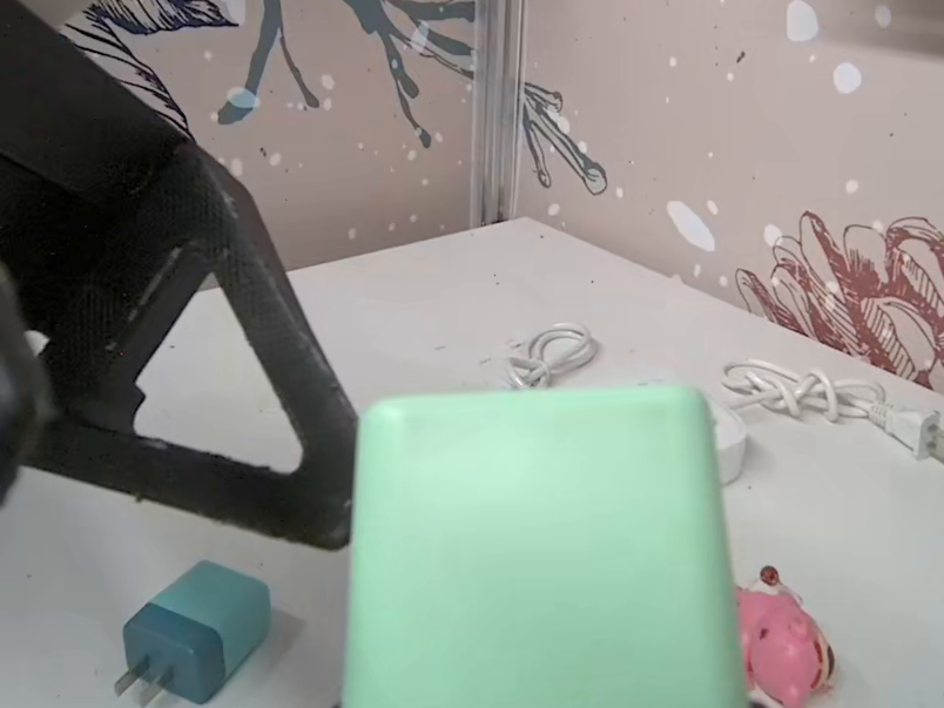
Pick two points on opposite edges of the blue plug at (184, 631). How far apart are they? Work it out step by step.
Actual size ≈ 4.5 cm
Edge pixels: (150, 601), (230, 673)
Size in the image = √((230 - 150)² + (673 - 601)²) = 108 px
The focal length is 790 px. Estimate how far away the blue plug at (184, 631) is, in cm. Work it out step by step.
Depth = focal length · actual size / size in the image = 790 · 4.5 / 108 = 32.9 cm
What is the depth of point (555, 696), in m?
0.075
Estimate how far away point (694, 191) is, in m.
0.772
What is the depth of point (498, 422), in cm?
8.5
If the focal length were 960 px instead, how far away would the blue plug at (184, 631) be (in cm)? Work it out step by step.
Depth = focal length · actual size / size in the image = 960 · 4.5 / 108 = 40.0 cm
